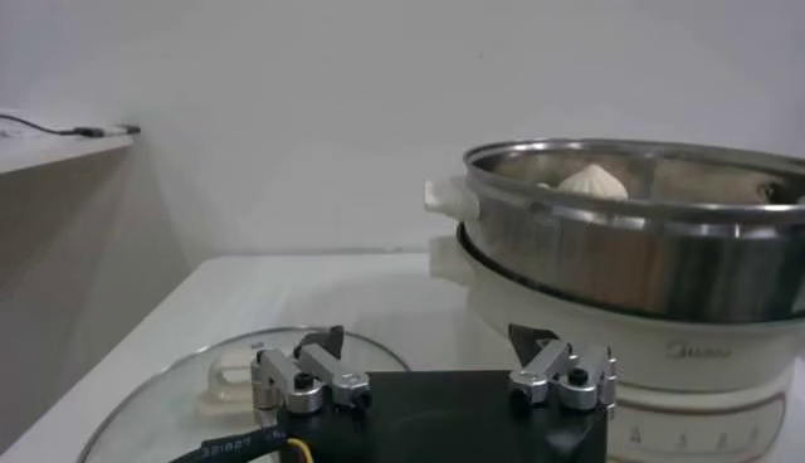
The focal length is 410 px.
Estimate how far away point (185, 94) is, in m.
0.632
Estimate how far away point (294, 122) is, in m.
0.651
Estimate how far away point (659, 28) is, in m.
0.621
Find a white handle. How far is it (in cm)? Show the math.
Position in the image: (450, 200)
Edges: (424, 198), (477, 198)
Span in pixels = 477 - 424 = 53 px
True span ~ 4.4 cm
Depth = focal length * true span / span in pixels = 410 * 4.4 / 53 = 34.0 cm
